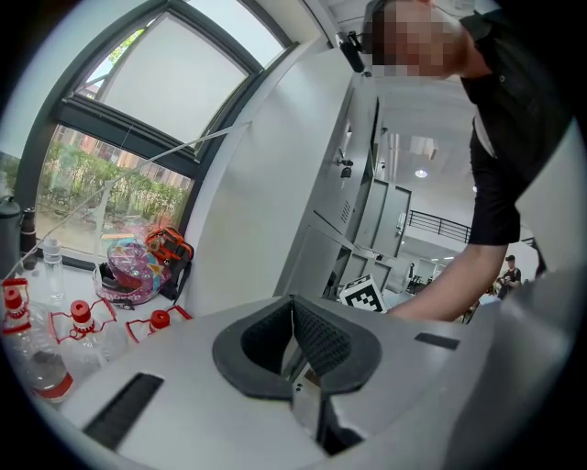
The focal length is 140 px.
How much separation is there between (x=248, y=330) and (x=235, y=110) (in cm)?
102.4

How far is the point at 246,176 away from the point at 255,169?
0.040 meters

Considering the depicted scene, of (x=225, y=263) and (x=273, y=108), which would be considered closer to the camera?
(x=225, y=263)

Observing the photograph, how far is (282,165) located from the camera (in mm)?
314

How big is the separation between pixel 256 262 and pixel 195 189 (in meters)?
0.632

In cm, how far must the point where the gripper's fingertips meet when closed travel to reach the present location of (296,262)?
16.7

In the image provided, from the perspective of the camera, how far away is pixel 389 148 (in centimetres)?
400.5

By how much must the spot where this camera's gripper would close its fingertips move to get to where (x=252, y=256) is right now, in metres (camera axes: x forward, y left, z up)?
(0.190, 0.097, -0.003)

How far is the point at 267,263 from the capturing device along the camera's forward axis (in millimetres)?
272

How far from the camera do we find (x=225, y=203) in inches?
16.99

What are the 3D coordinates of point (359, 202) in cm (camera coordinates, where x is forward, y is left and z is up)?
(76.8, -39.7, 17.4)

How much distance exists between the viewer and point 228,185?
0.449m

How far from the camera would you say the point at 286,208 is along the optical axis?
277mm

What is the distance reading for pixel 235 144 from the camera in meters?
0.538

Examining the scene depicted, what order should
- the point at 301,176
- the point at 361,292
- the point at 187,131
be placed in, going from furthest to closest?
1. the point at 187,131
2. the point at 301,176
3. the point at 361,292

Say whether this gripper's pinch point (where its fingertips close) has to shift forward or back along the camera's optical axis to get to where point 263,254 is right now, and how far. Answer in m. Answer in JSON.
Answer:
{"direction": "forward", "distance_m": 0.173}

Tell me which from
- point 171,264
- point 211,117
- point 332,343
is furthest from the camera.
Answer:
point 211,117

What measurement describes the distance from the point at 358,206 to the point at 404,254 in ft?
22.886

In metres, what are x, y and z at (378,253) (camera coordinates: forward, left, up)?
(0.692, -0.478, -0.125)

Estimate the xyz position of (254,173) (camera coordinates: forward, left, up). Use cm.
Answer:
(37.3, 10.9, 16.6)

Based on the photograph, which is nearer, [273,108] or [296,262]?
[296,262]

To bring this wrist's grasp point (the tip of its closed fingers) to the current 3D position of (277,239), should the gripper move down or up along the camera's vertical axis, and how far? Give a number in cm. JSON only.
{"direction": "up", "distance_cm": 3.8}

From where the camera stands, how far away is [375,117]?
20.96 inches

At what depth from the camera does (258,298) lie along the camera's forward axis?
0.265 metres

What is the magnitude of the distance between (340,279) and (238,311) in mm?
751

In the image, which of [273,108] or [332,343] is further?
[273,108]

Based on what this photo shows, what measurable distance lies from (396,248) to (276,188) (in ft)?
2.435
